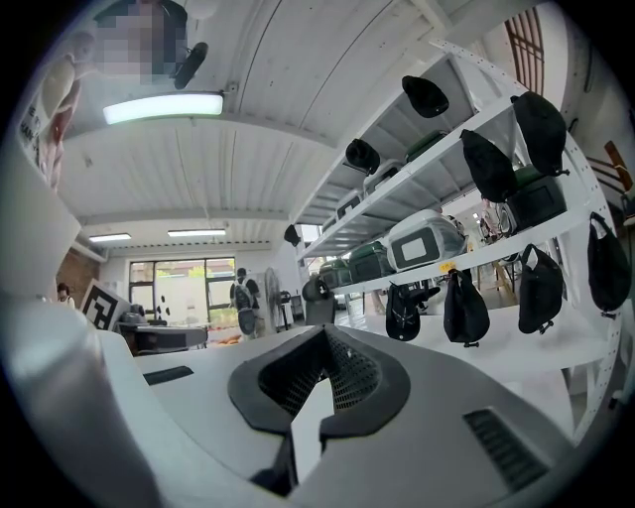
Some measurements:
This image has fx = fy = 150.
Prompt: Depth to the spot at column 327, row 195, please. Roughly is fine. Say it as you would aloud.
Response: one hundred thirty-four centimetres

Prompt: Depth to the spot at column 223, row 155, please. Roughly is fine. Say it as you would aloud.
Response: one hundred fifty-five centimetres

Prompt: Depth to the spot at column 451, row 317, please. Roughly is fine. Say it as you would aloud.
Response: thirty-seven centimetres

Prompt: Depth to the spot at column 404, row 177, please. Roughly is fine. Say it as you would aloud.
Response: fifty-six centimetres

Prompt: Depth to the spot at column 340, row 281, please. Roughly is fine. Say it as you would aloud.
Response: one hundred sixteen centimetres

Prompt: Depth to the spot at column 290, row 122, please. Roughly is fine. Say it as you would aloud.
Response: one hundred forty centimetres

Prompt: From where this photo was taken, how far away is the spot at column 265, row 154? Roughly is fine. Say it as you would aloud.
Response: one hundred seventy-six centimetres

